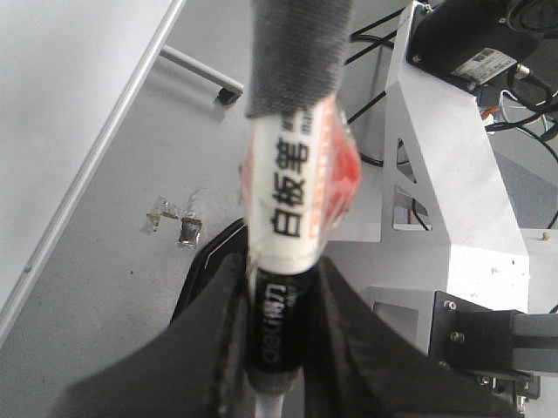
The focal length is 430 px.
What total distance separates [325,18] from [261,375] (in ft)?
0.282

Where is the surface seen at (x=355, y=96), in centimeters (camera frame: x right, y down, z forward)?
(25.9, -32.0, 146.5)

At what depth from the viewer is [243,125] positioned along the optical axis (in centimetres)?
125.3

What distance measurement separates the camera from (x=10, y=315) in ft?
1.083

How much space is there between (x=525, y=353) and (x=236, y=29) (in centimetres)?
126.2

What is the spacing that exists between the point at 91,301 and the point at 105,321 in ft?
0.175

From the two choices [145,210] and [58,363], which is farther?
[145,210]

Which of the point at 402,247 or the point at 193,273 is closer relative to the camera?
the point at 402,247

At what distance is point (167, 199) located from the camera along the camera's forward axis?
109.5 centimetres

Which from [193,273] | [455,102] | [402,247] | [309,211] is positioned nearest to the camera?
[309,211]

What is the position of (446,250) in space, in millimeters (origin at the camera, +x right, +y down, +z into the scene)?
(202, 74, 520)

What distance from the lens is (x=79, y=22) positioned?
13.12 inches

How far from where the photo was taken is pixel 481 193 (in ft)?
1.682

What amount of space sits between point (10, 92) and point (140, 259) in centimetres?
77.9

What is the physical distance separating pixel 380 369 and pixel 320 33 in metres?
0.058

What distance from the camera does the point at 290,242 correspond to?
0.311 feet

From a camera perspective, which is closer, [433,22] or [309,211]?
[309,211]

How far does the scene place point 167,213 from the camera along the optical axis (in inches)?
42.67

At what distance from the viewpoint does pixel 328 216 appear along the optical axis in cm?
11.0

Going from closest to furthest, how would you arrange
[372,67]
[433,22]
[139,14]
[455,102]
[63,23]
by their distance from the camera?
[63,23]
[139,14]
[433,22]
[455,102]
[372,67]

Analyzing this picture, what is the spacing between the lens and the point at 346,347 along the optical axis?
0.073 metres

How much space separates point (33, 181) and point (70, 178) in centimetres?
3.7

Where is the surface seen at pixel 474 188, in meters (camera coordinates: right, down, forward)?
(0.230, -0.001, 0.507)
